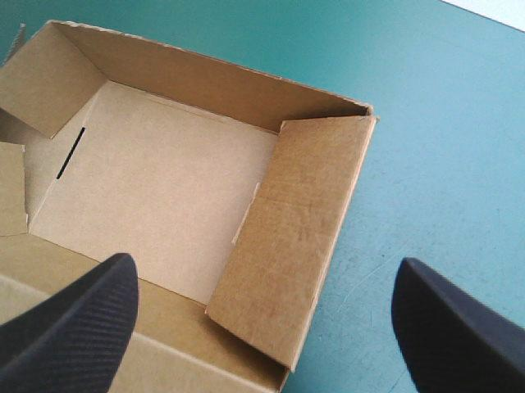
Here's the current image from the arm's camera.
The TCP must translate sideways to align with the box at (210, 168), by 2.1in to the left.
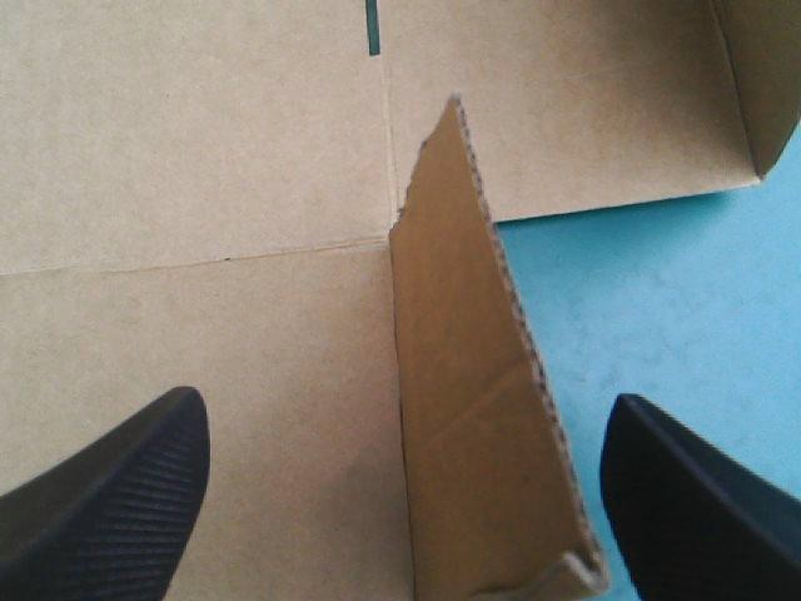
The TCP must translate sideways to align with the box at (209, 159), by 2.4in to the left.
